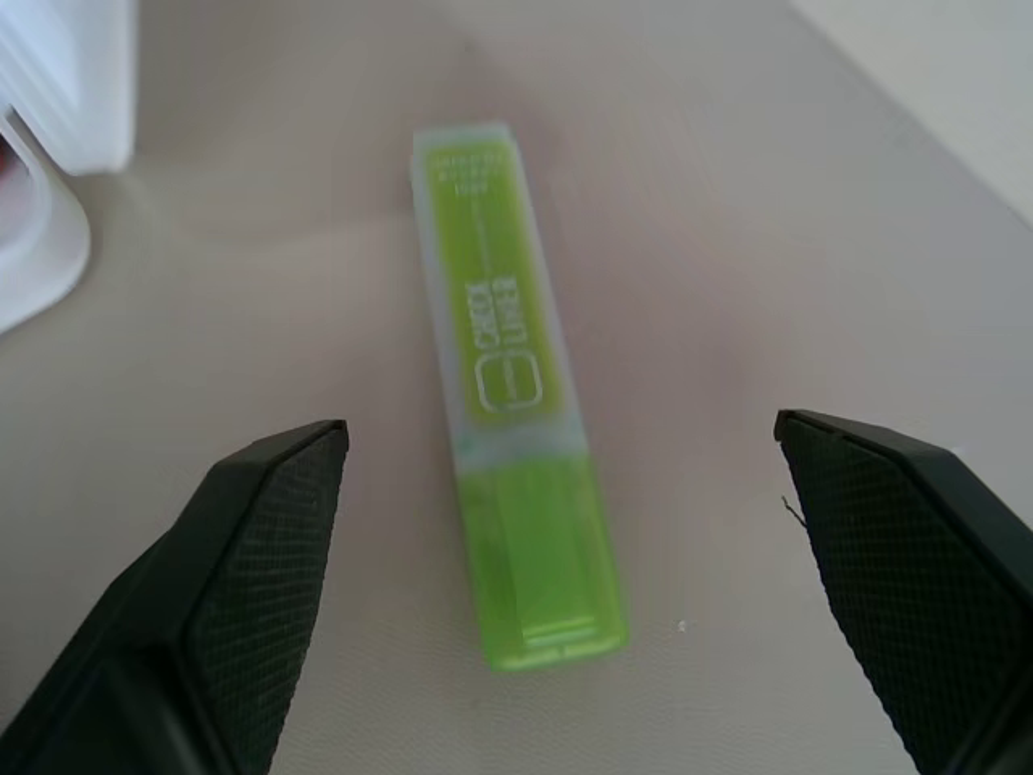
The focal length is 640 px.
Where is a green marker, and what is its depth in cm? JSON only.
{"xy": [546, 593], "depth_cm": 10.6}
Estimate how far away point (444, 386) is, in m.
0.124
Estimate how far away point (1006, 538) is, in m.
0.062
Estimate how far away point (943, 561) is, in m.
0.065
